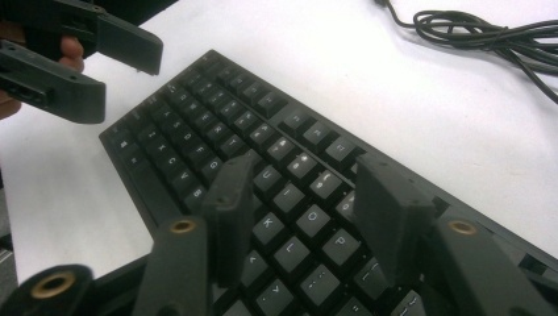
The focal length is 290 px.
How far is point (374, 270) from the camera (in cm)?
12.3
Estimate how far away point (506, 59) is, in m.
0.197
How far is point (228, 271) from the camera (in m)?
0.072
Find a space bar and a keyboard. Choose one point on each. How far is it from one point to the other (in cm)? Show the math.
Space bar: at (163, 208), depth ≈ 17.7 cm
Keyboard: at (217, 116), depth ≈ 21.3 cm
Gap across the image ≈ 6.8 cm
Depth gap = 21.3 − 17.7 = 3.6 cm
Total distance = √(gap across the image² + depth gap²) = √(6.8² + 3.6²) = 7.7 cm
